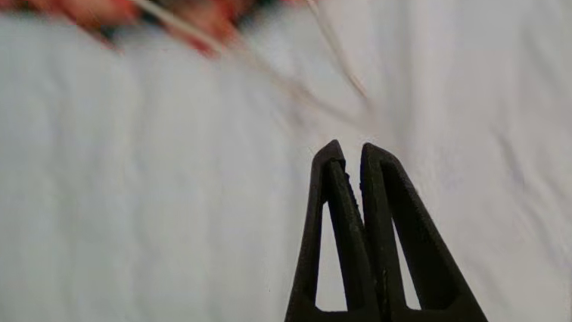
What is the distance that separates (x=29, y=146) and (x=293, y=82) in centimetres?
21.9

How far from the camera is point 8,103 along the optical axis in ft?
1.312

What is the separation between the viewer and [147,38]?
15.34 inches

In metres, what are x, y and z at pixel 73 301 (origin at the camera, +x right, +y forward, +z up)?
(-0.186, 0.439, -0.123)

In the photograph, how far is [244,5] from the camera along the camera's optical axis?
370 mm

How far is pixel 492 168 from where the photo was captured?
41.6cm

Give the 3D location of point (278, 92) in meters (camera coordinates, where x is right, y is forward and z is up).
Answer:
(-0.005, 0.401, 0.056)

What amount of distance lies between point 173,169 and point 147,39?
10.4 cm

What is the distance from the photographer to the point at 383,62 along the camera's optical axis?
39.6cm

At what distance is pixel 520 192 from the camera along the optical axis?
42.1cm

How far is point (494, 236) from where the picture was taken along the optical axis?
1.406 feet

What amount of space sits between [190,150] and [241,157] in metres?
0.042

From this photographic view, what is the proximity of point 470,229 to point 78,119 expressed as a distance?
13.61 inches

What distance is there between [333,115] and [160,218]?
0.559 feet

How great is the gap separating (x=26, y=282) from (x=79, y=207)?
0.278 feet

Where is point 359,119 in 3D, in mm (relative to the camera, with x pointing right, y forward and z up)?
(62, 407, 35)

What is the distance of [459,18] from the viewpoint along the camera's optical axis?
1.274 ft

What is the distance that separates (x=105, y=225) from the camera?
42.4 cm
